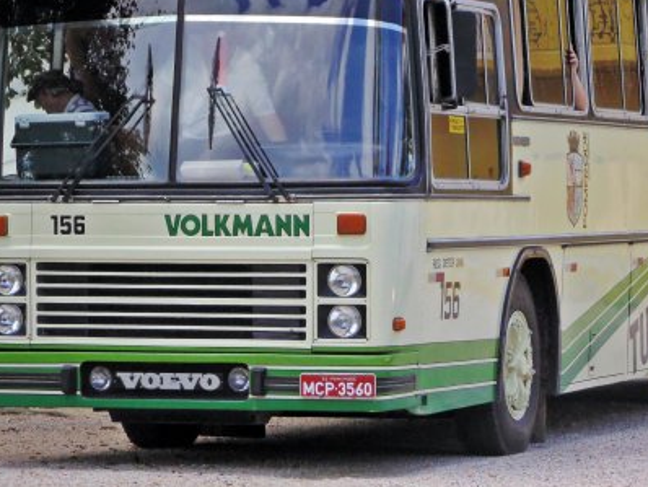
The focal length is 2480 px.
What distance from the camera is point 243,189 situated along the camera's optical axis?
1271cm

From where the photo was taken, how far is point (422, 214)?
42.1 ft

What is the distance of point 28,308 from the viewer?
43.3 ft

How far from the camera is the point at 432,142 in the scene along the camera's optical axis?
42.5 feet

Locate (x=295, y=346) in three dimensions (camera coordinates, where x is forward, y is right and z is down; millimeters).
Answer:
(12673, -145, 524)

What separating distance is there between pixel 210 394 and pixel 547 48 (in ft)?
11.4

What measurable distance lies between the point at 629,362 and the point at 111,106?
4.86 m

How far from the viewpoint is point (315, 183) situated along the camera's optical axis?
12.6 m

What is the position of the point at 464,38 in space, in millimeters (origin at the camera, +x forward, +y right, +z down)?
(13231, 752, -1096)

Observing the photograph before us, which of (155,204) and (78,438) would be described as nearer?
(155,204)

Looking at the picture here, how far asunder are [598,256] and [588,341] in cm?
55

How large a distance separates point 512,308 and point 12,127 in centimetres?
305

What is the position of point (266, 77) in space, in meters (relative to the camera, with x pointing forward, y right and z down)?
(12.76, -0.30, -0.85)

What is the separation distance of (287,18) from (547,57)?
253cm

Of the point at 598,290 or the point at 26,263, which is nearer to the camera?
the point at 26,263

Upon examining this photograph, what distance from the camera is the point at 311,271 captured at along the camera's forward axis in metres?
12.7

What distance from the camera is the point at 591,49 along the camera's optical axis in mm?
15641

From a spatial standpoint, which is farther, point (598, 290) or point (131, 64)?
point (598, 290)

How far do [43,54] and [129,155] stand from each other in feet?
2.66

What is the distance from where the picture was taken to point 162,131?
42.3 feet

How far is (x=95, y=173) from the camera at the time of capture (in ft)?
42.8
